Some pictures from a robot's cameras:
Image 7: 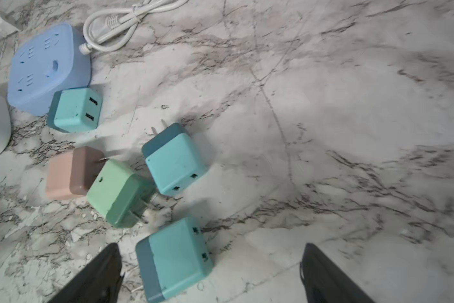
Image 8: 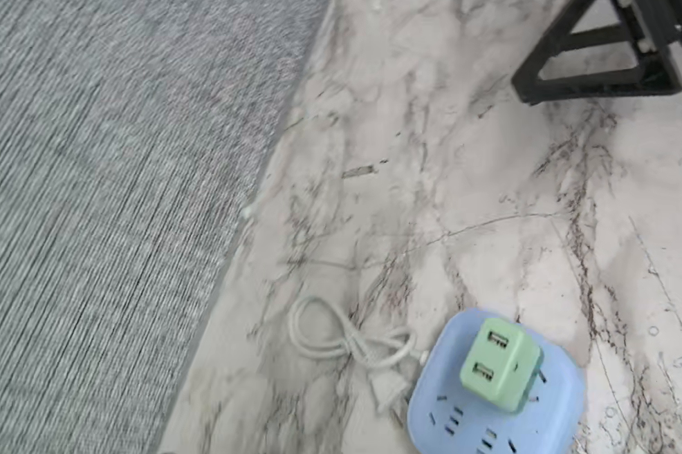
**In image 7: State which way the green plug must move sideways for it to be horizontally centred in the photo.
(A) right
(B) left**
A

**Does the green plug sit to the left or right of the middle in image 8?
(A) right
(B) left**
A

